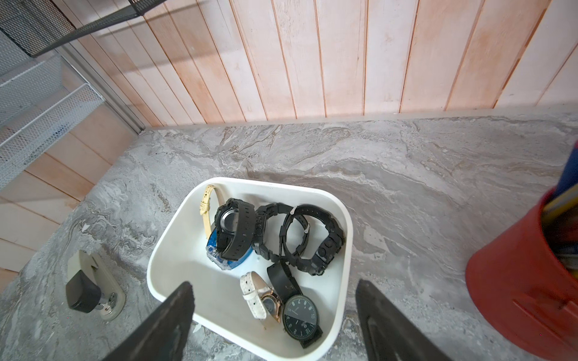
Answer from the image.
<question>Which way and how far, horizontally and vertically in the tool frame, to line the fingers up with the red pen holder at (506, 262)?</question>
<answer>right 17.8 cm, down 3.7 cm</answer>
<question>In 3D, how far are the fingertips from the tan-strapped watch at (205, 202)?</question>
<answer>approx. 23.4 cm</answer>
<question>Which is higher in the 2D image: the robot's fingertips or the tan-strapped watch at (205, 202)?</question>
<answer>the tan-strapped watch at (205, 202)</answer>
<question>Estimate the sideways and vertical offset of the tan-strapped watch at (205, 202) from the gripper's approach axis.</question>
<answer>left 10.9 cm, down 7.7 cm</answer>
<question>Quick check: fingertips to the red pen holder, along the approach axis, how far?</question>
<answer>approx. 5.2 cm</answer>
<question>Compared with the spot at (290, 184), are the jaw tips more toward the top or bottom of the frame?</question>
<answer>bottom</answer>
